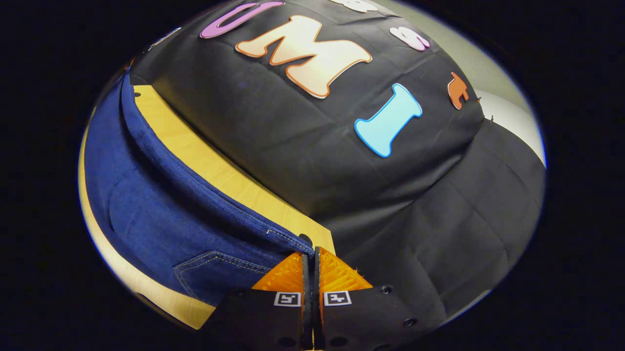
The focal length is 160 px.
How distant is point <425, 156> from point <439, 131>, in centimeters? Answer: 15.9
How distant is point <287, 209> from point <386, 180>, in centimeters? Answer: 39.5
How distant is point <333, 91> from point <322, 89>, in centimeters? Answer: 3.4
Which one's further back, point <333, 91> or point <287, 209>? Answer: point <287, 209>
